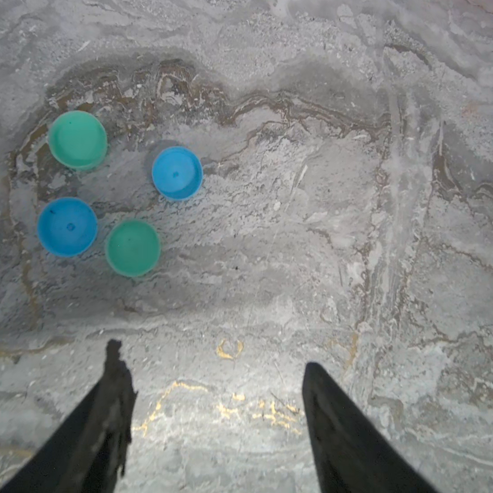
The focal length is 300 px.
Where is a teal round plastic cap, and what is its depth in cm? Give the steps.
Pixel: (76, 134)
Endpoints: (77, 110), (77, 169)
Apparent span = 169 - 110 = 59 px
Physical span: about 2.8 cm
Depth = focal length * physical span / apparent span = 300 * 2.8 / 59 = 14.2 cm
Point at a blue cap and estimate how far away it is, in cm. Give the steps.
Pixel: (67, 227)
Endpoints: (67, 197), (67, 256)
Apparent span = 256 - 197 = 59 px
Physical span: about 2.6 cm
Depth = focal length * physical span / apparent span = 300 * 2.6 / 59 = 13.2 cm
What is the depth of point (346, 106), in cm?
19.1
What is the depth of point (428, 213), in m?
0.198
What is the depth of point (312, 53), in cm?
18.8
